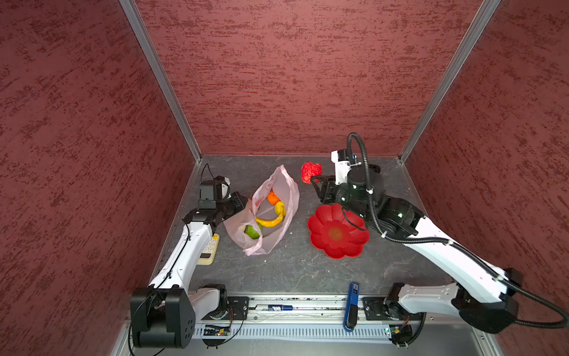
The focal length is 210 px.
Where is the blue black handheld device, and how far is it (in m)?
(352, 300), 0.755 m
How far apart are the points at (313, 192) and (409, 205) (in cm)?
63.7
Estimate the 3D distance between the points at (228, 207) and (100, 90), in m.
0.504
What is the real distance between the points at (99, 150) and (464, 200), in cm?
126.8
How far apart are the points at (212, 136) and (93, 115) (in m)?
0.577
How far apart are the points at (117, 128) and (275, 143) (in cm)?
69.6
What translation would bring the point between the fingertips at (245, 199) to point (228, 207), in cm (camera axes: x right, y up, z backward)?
-2.8, -1.2, 13.9
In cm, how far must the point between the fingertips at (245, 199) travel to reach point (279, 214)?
17.5
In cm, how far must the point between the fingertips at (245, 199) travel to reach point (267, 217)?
17.6
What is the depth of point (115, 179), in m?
0.686
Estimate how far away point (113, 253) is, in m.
0.677
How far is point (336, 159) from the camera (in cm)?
56.2
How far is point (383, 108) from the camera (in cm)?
103.1
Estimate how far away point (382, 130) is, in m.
1.137
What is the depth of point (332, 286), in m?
0.810
